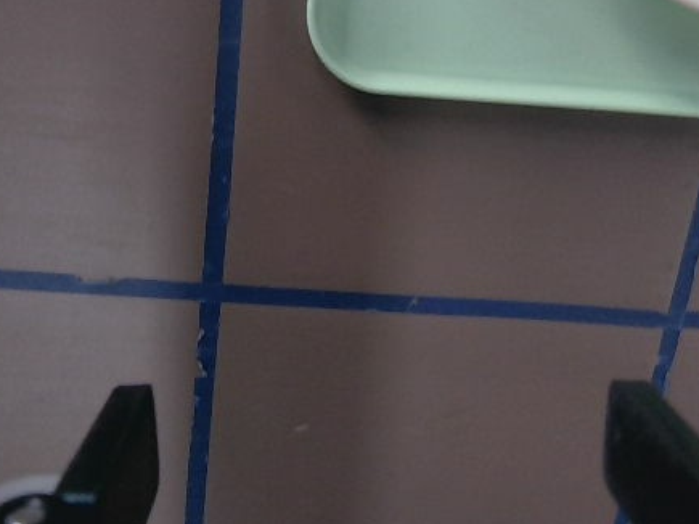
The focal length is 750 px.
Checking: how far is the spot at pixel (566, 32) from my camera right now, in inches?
13.7
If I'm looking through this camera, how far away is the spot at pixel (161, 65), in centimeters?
33.3
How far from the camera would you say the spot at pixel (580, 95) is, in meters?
0.355
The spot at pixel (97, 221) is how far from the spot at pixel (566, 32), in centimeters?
23.7
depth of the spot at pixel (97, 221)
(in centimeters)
35.2
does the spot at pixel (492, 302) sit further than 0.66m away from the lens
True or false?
false
